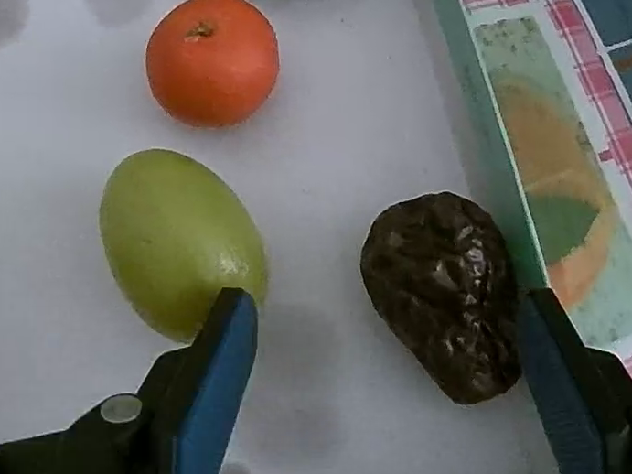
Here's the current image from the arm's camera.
Operator: If someone blew on the wrinkled dark brown avocado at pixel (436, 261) from the side facing the middle of the photo, which way would it drift in the image, right or left?
Robot: right
Operator: An arrow drawn on the photo from the green fruit at pixel (182, 240) to the wrinkled dark brown avocado points which way horizontally, left or right?
Robot: right
Operator: Would the green fruit at pixel (182, 240) be cut away before the middle if you cropped the photo bit by bit from its right side?
Robot: no
